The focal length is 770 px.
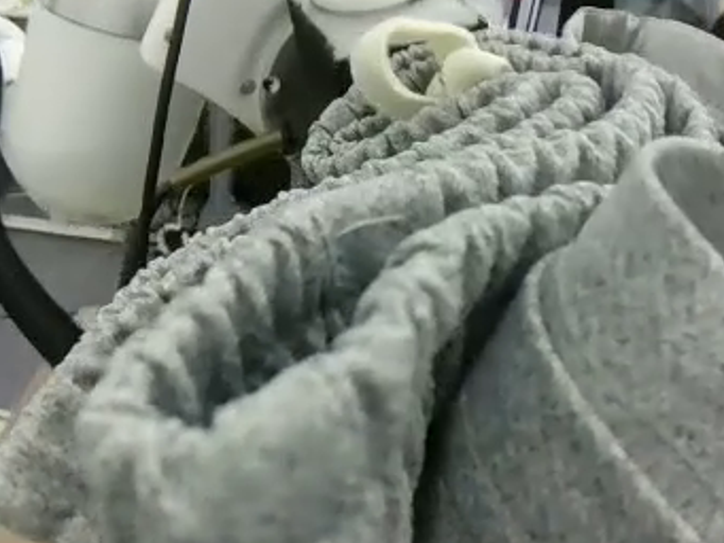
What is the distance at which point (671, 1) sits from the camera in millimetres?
3413

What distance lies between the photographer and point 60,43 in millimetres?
321

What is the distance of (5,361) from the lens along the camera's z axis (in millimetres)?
2177

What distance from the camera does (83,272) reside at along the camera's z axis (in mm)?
2496

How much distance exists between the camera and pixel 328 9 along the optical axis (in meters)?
0.23
